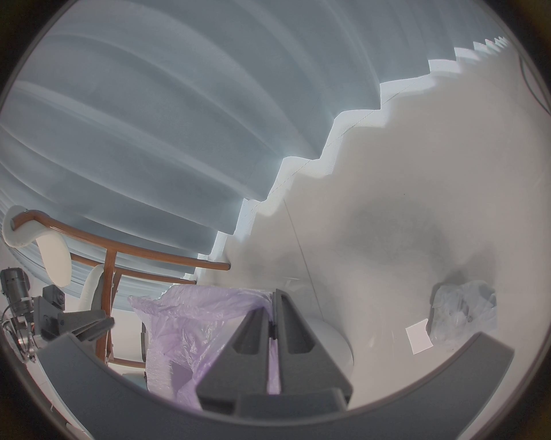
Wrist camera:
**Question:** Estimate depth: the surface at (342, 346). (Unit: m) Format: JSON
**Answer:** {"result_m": 0.193}

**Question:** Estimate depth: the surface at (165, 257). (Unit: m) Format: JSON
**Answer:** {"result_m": 0.375}

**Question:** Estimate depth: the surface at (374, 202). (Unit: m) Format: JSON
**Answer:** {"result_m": 0.263}

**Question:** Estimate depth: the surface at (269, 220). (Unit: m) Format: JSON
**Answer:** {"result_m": 0.458}

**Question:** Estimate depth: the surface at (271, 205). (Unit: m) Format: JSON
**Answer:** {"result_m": 0.478}

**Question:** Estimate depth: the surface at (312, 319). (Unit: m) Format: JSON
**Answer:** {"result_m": 0.266}

